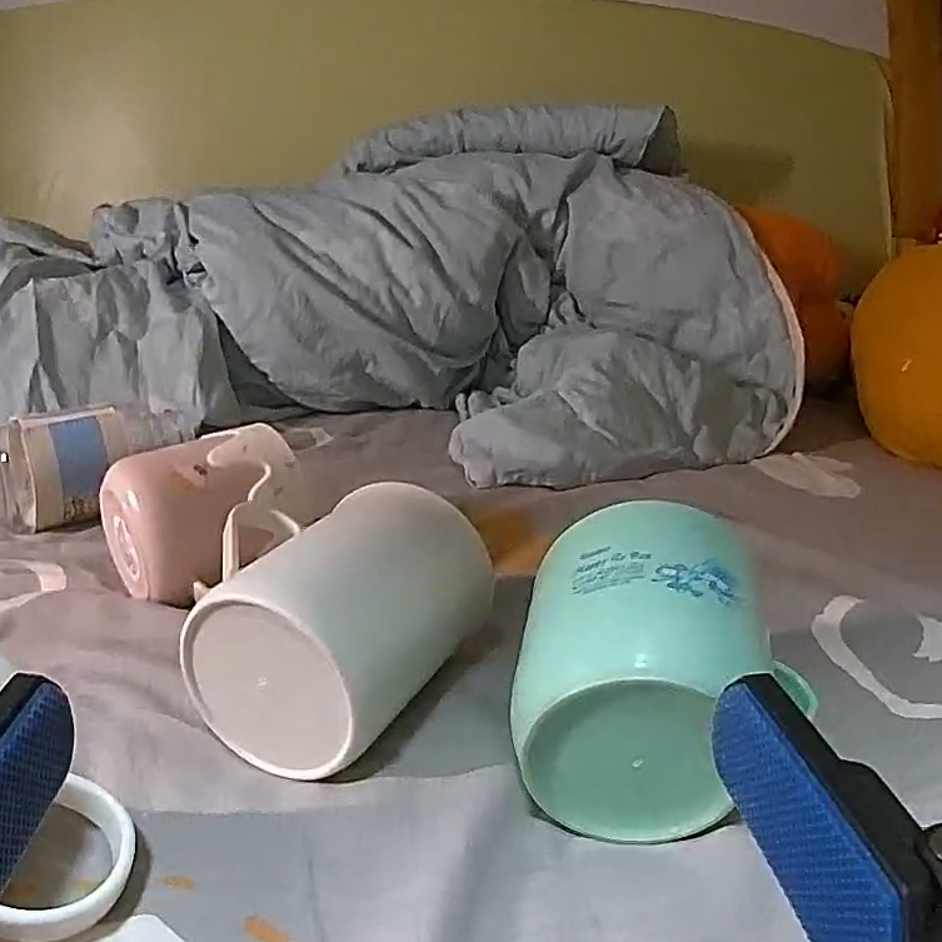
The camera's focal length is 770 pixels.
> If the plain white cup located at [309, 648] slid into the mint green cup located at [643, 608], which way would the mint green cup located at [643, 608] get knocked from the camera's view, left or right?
Right.
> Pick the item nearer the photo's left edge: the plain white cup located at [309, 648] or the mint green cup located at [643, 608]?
The plain white cup.
